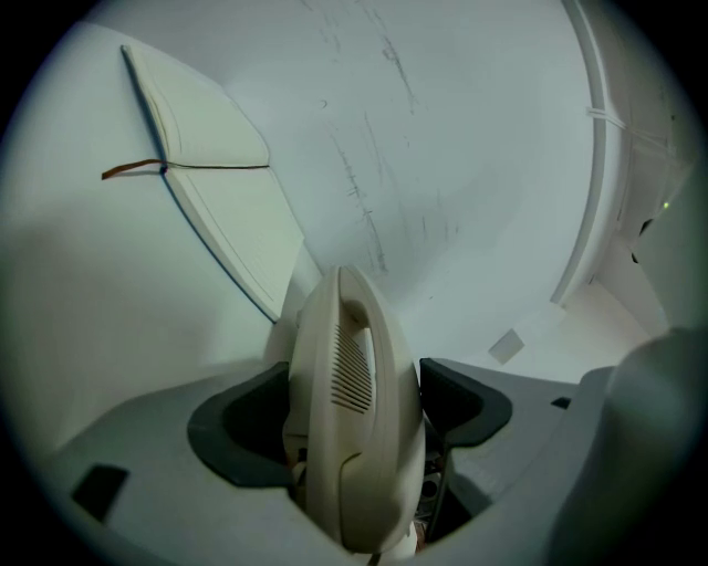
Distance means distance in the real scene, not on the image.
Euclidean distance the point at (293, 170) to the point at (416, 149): 22.8 cm.
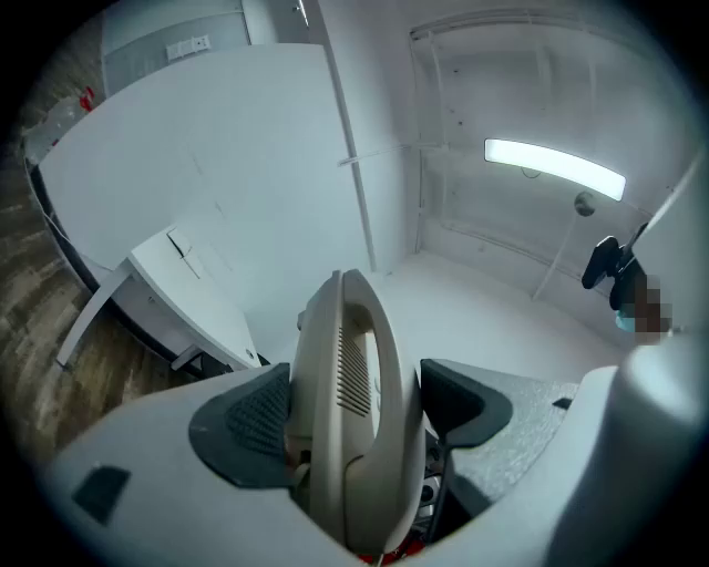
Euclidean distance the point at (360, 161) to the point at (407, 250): 134.9 cm.
